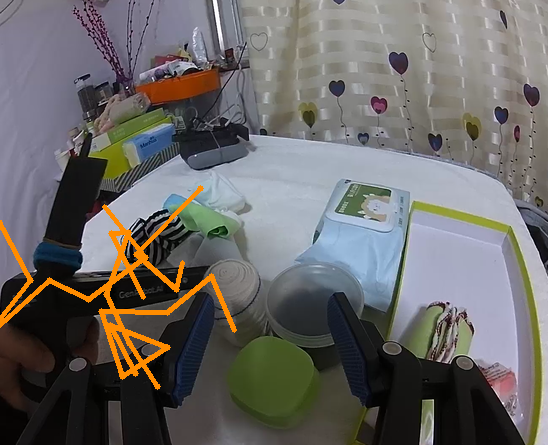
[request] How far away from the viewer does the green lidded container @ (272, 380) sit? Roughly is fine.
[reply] 13 centimetres
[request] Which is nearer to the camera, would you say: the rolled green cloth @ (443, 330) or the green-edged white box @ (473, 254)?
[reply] the rolled green cloth
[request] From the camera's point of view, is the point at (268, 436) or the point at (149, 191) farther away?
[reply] the point at (149, 191)
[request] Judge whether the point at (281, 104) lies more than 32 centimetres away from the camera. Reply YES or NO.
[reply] YES
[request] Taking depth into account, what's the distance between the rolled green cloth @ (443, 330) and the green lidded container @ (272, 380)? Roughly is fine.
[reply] 12 centimetres
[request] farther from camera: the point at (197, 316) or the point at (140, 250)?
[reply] the point at (140, 250)
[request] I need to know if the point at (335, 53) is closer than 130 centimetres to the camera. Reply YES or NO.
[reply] YES
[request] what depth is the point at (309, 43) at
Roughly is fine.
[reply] 56 centimetres
